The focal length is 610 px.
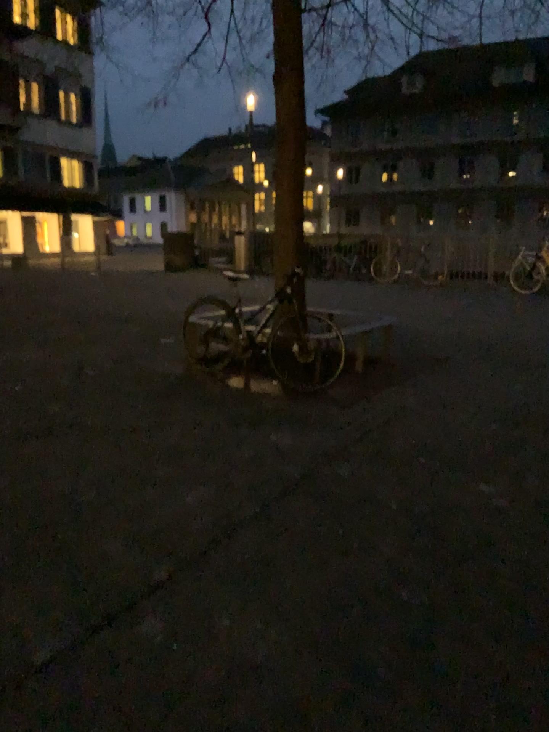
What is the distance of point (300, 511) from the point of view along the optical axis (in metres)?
2.91

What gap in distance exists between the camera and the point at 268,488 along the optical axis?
3.16 meters

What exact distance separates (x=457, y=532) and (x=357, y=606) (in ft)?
2.61

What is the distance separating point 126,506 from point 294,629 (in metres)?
1.18

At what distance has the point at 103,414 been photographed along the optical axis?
427cm

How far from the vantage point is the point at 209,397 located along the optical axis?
4781 millimetres

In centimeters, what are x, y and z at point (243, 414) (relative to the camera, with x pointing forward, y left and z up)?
(439, 22, -41)

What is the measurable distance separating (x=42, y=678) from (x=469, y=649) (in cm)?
131

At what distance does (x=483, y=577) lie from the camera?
2.37 m

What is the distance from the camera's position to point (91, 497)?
9.77ft

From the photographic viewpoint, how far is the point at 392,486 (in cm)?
325

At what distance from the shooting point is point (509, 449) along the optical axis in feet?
12.7

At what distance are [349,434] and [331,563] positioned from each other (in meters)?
1.66

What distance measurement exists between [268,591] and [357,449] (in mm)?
1671

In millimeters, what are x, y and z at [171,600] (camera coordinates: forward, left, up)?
(2174, 363, -865)

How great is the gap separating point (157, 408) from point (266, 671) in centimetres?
280

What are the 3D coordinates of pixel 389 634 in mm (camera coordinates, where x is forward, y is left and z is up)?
(2018, -382, -916)

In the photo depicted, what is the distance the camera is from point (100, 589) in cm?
223
